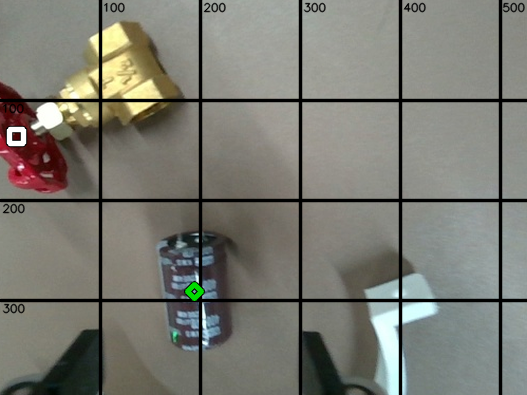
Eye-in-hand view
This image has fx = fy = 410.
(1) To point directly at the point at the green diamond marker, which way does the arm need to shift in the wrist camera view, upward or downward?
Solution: Up.
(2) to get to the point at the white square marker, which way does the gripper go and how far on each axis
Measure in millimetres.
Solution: Left by 70 millimetres, up by 89 millimetres and back by 0 millimetres.
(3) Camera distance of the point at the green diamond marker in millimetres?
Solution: Approx. 174 millimetres.
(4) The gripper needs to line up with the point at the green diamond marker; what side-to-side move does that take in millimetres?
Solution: Left by 3 millimetres.
